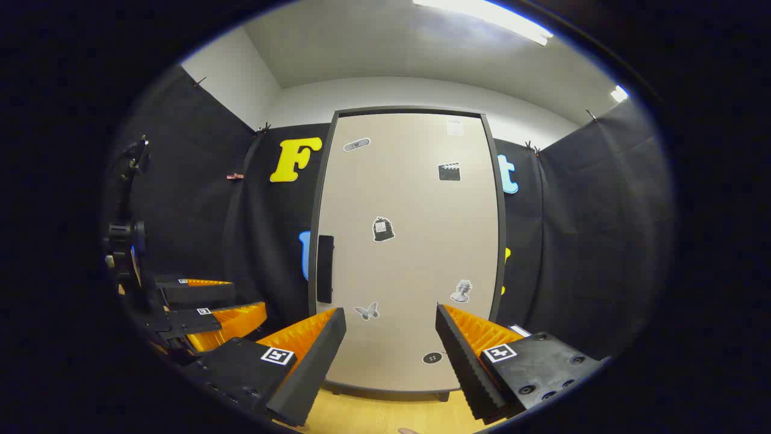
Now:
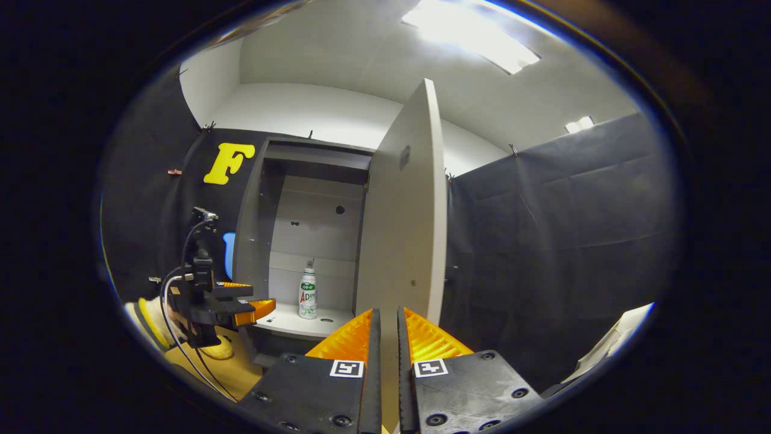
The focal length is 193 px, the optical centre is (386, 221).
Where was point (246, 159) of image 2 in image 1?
[313, 152]
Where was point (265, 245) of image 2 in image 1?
hidden
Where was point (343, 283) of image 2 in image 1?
hidden
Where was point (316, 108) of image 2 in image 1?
[376, 95]
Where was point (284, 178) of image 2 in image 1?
hidden
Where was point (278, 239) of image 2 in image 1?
hidden
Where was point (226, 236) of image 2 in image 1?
[302, 235]
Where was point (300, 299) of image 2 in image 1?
hidden
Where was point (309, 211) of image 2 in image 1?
hidden
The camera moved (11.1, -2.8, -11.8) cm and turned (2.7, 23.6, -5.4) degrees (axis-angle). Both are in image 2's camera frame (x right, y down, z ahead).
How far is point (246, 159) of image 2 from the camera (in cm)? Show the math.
In image 1: (313, 152)
Lens distortion: too large to triangulate
Depth ≈ 86.7 cm
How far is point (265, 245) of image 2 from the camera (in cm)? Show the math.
In image 1: hidden, so can't triangulate
Depth ≈ 58.1 cm
